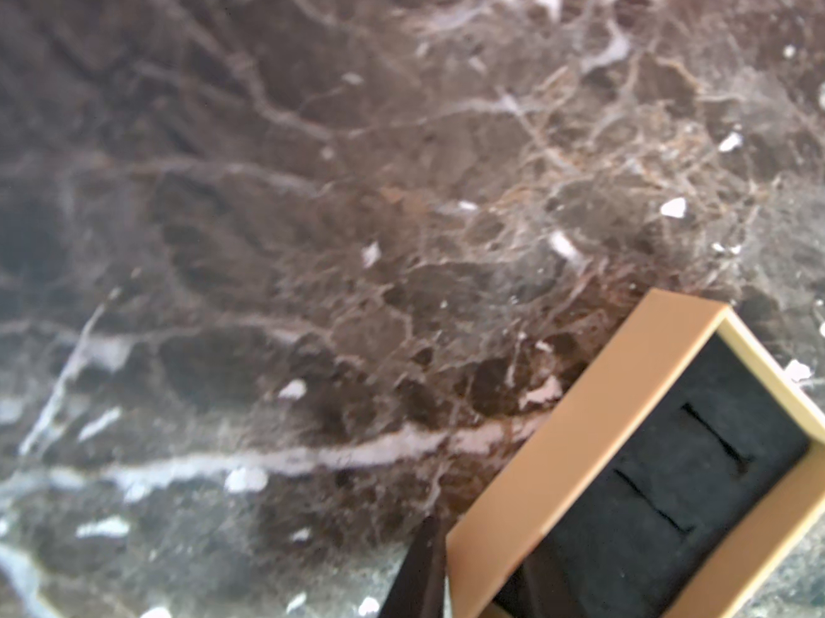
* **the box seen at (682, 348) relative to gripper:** Right 3.9 centimetres; up 4.4 centimetres; forward 0.5 centimetres
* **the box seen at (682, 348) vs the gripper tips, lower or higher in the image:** Higher
